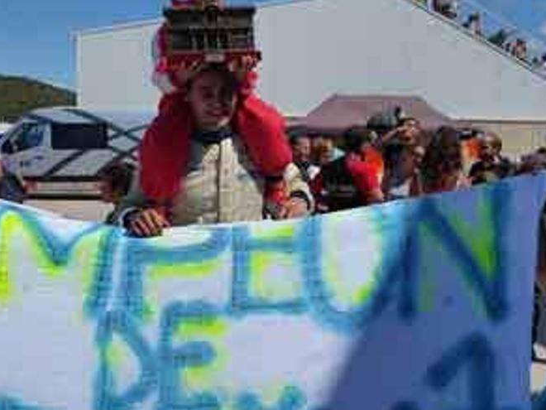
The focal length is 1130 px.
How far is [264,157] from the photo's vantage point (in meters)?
3.75

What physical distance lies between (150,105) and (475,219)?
33.8 metres

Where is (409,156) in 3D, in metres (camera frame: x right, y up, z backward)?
(0.88, 0.32, -7.36)

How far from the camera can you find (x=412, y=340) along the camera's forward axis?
341 centimetres

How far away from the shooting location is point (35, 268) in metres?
3.40

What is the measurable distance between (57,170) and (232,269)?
2208 cm

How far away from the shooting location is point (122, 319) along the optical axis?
3386mm

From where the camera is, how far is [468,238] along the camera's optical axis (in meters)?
3.45

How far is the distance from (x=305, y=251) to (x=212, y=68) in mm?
663

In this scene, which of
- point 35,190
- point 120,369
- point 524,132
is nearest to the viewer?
point 120,369

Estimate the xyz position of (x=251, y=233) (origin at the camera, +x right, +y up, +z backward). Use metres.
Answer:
(-0.07, -0.09, -3.51)

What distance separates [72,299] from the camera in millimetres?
3387

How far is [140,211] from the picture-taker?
3.55m

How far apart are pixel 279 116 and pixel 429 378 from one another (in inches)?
40.4

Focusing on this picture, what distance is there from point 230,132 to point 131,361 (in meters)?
0.85

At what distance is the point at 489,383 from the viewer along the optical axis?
11.3ft

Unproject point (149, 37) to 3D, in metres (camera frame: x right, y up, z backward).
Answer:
(-4.01, 5.42, -36.64)

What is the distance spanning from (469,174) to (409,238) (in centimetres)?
419

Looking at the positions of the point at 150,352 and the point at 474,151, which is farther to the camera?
the point at 474,151

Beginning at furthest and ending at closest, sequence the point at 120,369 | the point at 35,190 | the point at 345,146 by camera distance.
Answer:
the point at 35,190 → the point at 345,146 → the point at 120,369

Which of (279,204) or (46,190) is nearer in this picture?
(279,204)

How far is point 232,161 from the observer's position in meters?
3.75

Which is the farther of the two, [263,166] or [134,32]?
[134,32]
